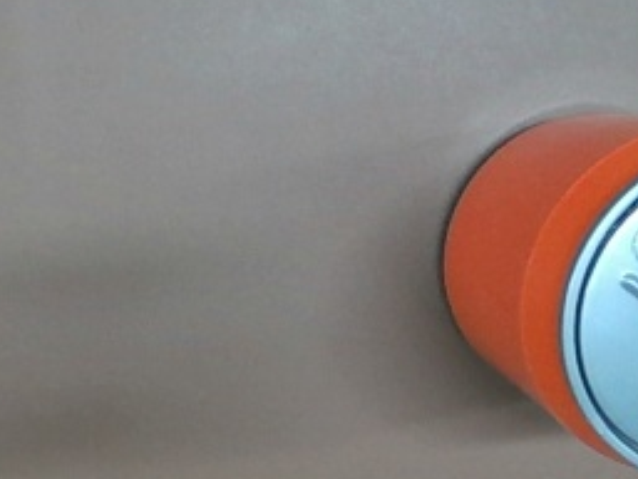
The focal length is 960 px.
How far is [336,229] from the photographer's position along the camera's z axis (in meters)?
0.640

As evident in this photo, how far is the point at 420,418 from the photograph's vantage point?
2.177 feet

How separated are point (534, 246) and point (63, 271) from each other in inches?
12.12

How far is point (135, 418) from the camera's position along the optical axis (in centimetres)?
64.4

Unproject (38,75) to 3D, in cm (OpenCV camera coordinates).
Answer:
(-17.9, -10.4, 60.8)

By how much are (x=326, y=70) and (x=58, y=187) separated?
18.8cm

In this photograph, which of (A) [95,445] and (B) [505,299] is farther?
(A) [95,445]

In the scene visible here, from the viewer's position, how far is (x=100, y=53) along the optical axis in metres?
0.610

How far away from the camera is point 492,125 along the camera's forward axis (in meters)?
0.641

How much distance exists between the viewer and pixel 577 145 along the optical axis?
53.6 cm

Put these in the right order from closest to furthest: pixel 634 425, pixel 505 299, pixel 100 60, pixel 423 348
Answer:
pixel 634 425 → pixel 505 299 → pixel 100 60 → pixel 423 348

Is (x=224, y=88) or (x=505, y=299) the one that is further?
(x=224, y=88)

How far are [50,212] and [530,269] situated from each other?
12.21 inches

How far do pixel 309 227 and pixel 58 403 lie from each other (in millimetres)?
208

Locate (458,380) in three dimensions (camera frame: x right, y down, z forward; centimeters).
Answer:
(9.3, 9.7, 66.3)

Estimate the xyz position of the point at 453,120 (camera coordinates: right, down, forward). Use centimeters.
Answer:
(8.4, -7.5, 63.8)

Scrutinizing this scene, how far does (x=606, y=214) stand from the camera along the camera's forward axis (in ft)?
1.479

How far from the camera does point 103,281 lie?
2.065 ft

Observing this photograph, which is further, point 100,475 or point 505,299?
point 100,475

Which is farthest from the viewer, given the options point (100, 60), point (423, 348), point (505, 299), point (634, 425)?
point (423, 348)

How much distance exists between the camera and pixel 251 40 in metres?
0.618

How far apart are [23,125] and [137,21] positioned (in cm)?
9.9

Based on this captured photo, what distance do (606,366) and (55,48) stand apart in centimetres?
38.0
